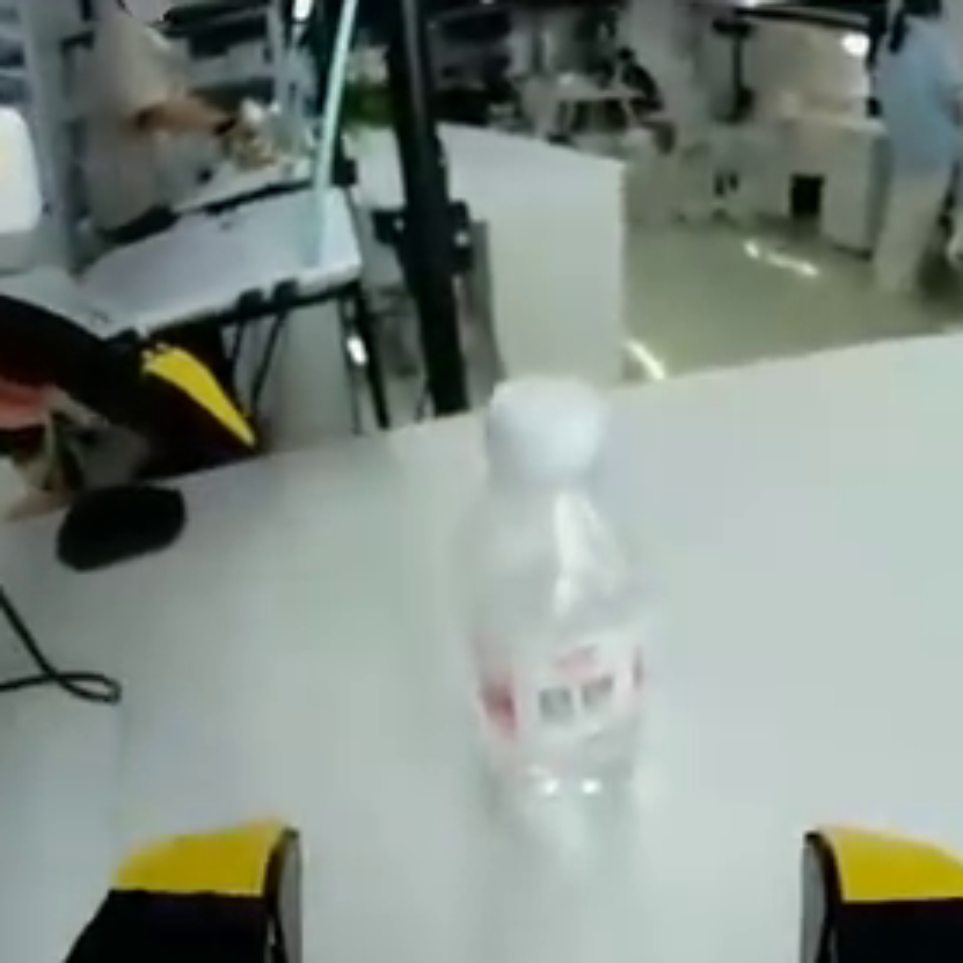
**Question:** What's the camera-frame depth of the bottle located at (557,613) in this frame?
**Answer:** 8.1 in.

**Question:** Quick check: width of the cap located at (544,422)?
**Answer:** 1.2 in.

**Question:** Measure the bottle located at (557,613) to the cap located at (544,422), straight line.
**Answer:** 2.2 in.

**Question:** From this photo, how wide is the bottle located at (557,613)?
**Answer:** 1.9 in.

